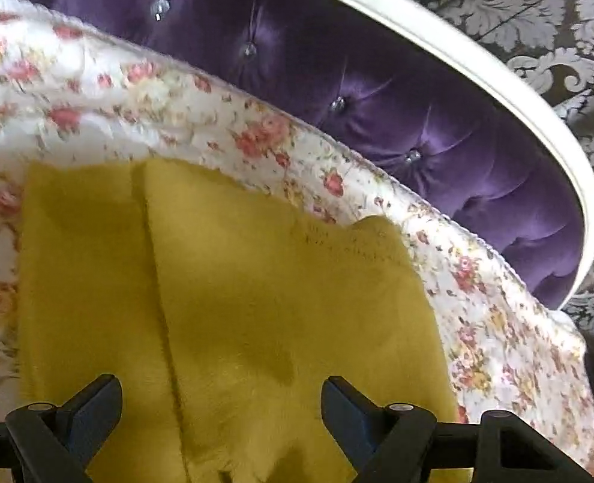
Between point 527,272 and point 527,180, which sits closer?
point 527,180

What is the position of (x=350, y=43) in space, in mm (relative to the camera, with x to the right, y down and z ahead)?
(56, -187, 395)

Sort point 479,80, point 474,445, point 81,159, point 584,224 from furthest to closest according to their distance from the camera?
point 584,224, point 479,80, point 81,159, point 474,445

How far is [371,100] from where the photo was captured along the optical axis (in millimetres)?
419

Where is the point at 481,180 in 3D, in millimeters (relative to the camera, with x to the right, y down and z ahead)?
(208, -71, 470)

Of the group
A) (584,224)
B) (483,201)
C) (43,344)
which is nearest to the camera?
(43,344)

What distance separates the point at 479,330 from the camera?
0.398 meters

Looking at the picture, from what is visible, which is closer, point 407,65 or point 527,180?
point 407,65

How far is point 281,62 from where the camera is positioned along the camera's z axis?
398 millimetres

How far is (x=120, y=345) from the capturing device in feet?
0.559

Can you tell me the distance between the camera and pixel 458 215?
0.501 meters

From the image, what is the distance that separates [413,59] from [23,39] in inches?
13.76

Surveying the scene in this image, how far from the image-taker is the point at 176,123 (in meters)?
0.313

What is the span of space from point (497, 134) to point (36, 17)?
0.457 meters

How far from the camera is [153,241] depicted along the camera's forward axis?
0.693 feet

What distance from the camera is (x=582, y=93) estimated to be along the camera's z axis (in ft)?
1.596

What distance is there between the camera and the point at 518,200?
487 millimetres

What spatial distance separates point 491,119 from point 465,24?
0.349ft

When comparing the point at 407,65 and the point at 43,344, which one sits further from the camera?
the point at 407,65

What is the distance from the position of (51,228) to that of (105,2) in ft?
0.890

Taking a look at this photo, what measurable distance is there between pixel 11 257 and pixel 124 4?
286 millimetres

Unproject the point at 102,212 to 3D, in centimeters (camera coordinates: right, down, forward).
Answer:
(-9.7, -1.6, 21.1)

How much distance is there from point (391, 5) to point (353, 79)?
9.2 cm
